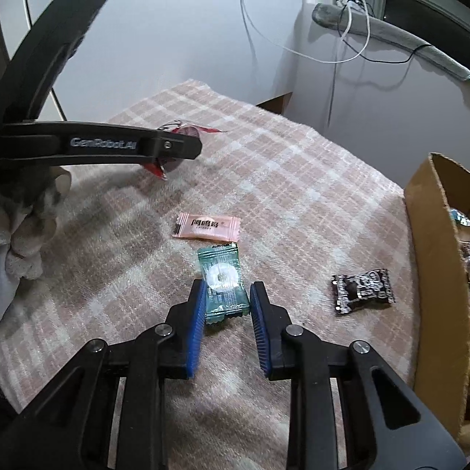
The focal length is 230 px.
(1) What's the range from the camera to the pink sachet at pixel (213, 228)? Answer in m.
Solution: Roughly 0.163m.
